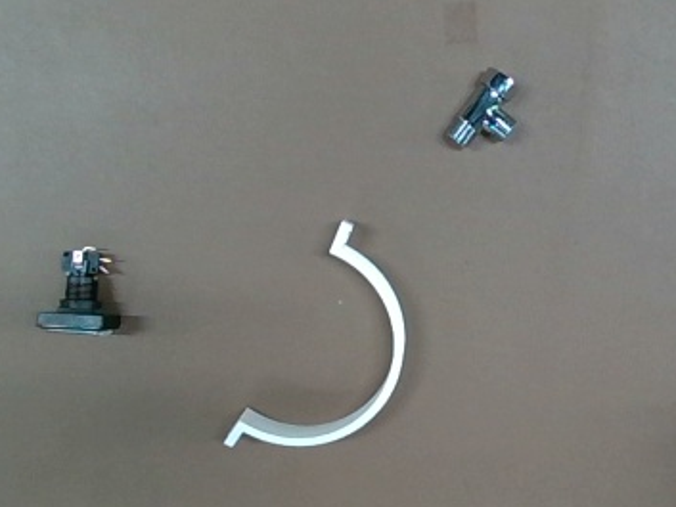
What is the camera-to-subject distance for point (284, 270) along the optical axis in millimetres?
575

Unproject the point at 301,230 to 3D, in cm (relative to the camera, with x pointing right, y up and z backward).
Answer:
(-2.6, 1.7, -57.0)

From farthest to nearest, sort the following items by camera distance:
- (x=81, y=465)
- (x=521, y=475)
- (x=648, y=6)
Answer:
(x=81, y=465), (x=521, y=475), (x=648, y=6)

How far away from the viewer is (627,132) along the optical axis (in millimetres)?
534

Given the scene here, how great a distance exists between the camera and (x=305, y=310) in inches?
22.70

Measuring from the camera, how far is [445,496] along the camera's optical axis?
1.899 ft

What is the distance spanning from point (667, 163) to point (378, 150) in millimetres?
215

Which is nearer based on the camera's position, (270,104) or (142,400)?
(270,104)

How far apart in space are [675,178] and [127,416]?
0.46 m

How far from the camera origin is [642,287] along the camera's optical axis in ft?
1.78

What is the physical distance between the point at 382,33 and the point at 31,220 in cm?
30.3

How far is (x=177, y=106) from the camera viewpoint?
0.57m

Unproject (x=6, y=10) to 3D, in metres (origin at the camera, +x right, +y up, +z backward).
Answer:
(-0.243, 0.179, -0.579)

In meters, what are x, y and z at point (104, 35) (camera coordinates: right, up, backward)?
(-0.171, 0.161, -0.572)

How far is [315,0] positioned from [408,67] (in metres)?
0.08

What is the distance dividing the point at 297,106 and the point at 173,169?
0.11 metres

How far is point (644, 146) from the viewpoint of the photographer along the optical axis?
53.3 cm

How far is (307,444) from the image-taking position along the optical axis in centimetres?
57.1

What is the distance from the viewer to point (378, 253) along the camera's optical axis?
56.5 cm

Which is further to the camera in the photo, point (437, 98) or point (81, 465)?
point (81, 465)

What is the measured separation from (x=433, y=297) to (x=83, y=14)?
33.4cm

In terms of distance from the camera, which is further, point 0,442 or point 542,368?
point 0,442

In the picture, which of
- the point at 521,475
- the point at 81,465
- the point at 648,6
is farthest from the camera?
the point at 81,465
